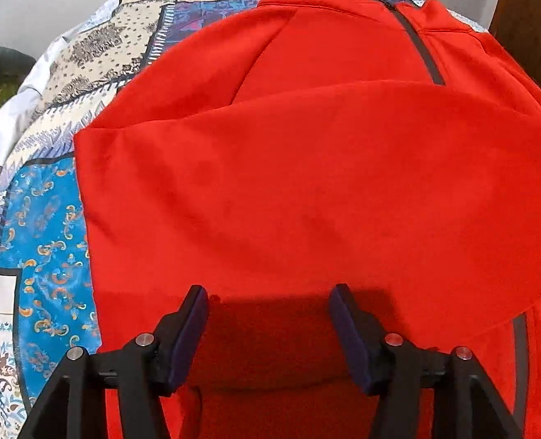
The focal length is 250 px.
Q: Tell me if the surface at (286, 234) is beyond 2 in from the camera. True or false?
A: True
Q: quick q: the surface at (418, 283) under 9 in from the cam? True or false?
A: True
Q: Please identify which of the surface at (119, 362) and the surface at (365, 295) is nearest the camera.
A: The surface at (119, 362), it seems.
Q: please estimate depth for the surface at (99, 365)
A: About 2.3 in.
